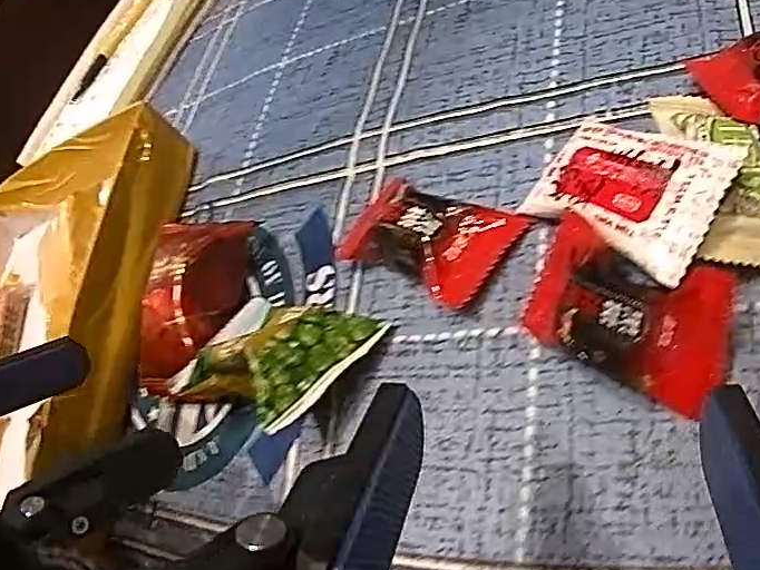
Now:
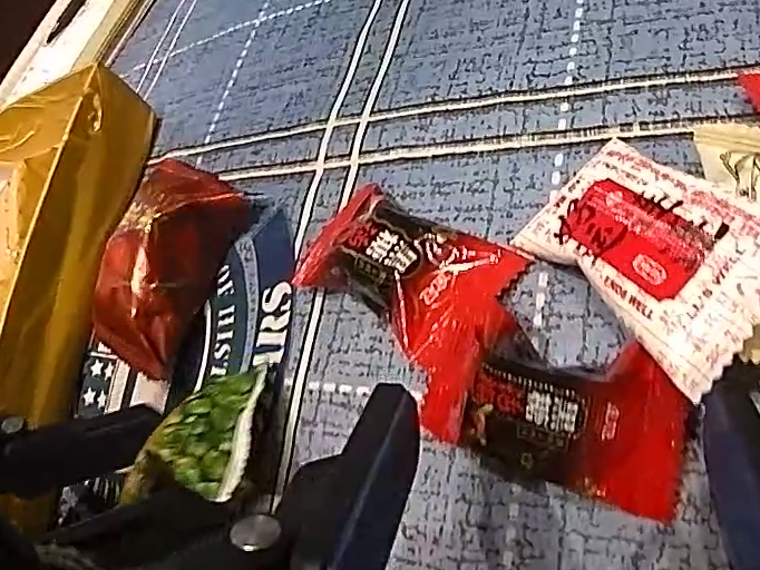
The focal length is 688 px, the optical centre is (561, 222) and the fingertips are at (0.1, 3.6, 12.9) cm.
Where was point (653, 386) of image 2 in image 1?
[640, 286]
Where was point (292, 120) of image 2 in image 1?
[322, 139]
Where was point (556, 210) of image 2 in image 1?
[550, 178]
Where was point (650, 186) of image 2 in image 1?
[618, 145]
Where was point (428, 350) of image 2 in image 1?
[454, 296]
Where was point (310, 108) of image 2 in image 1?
[337, 127]
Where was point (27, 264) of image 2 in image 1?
[89, 274]
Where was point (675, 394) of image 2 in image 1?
[658, 287]
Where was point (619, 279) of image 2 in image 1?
[605, 214]
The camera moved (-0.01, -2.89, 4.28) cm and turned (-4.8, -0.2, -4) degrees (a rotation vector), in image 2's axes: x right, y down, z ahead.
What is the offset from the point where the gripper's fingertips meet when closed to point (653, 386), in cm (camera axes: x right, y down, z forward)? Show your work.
In image 1: (640, 286)
Lens distortion: small
Without the rotation = (640, 286) rotated by (4.8, 0.2, 4) degrees = (639, 234)
Shift in y = 234 - 386 = -152 px
Pixels from centre = 234 - 222 = 12 px
Depth = (focal length × move down - pixels from centre × move ahead) / shift = (688 × (-2.89) - 12 × 4.28) / (-152) = (-1988.32 - 51.36) / (-152) = -2039.68 / (-152) = 13.4 cm
Right of the camera = (x - centre x) × depth / focal length = (653 - 561) × 13.4 / 688 = 1.8 cm
Down from the camera = (y - centre y) × depth / focal length = (386 - 222) × 13.4 / 688 = 3.2 cm
Offset = (right, down, depth) - fingertips = (1.8, 3.2, 13.4) - (0.1, 3.6, 12.9) = (1.7, -0.4, 0.5) cm
If I closed now, would that point be between the fingertips? maybe
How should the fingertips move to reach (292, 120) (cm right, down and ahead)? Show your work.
In image 1: (322, 139)
Lens distortion: noticeable, but triangulation still works here
Without the rotation = (322, 139) rotated by (4.8, 0.2, 4) degrees = (330, 63)
Shift in y = 63 - 120 = -57 px
Pixels from centre = 63 - 222 = -159 px
Depth = (focal length × move down - pixels from centre × move ahead) / shift = (688 × (-2.89) - (-159) × 4.28) / (-57) = (-1988.32 - (-680.52)) / (-57) = -1307.8 / (-57) = 22.9 cm
Right of the camera ≈ -9.6 cm
Down from the camera ≈ -3.6 cm
Offset = (right, down, depth) - fingertips = (-9.6, -3.6, 22.9) - (0.1, 3.6, 12.9) = (-9.7, -7.2, 10.0) cm
If I closed now, would that point be between the fingertips? no
